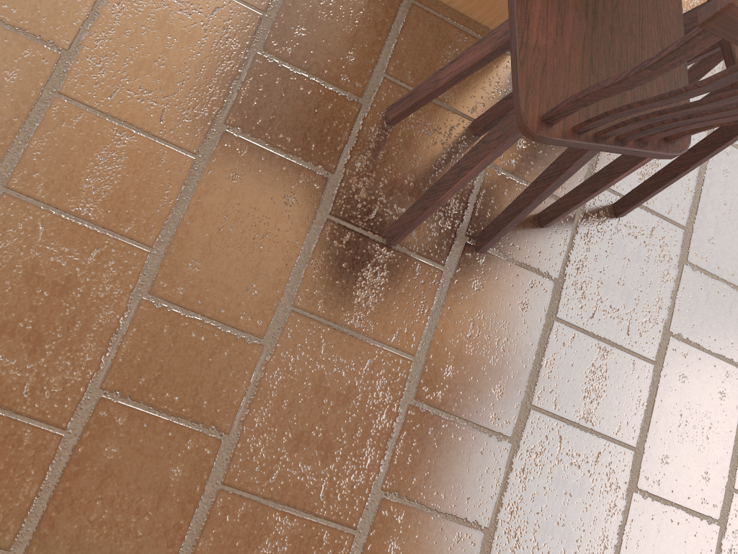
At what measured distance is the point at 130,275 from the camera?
1.73 m

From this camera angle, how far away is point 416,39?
2.12 m

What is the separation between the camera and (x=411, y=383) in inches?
75.3

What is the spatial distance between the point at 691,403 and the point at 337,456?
4.12ft

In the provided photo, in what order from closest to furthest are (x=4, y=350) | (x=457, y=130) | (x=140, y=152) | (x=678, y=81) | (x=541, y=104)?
(x=541, y=104) → (x=678, y=81) → (x=4, y=350) → (x=140, y=152) → (x=457, y=130)

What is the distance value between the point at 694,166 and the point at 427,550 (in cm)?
135

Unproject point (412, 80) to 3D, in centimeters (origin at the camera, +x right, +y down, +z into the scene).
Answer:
(14, -64, 209)

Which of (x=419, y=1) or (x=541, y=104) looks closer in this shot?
(x=541, y=104)

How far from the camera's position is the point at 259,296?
1.82 meters

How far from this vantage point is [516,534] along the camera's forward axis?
1925mm

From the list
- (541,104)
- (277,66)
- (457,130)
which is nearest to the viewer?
(541,104)

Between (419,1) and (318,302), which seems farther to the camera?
(419,1)

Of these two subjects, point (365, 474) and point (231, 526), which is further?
point (365, 474)

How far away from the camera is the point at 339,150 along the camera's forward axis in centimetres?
197

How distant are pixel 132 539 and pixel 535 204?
1353 mm

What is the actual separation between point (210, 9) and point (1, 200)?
32.2 inches

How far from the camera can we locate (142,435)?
5.48 feet

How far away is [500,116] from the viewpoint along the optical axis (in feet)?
6.28

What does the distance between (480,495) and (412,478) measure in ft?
0.73

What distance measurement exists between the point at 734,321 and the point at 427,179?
125cm

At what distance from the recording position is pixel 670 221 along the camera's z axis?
2302 mm

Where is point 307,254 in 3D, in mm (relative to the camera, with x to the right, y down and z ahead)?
(-182, -67, 1886)

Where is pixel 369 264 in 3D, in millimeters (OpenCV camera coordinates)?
(1, -38, 1938)
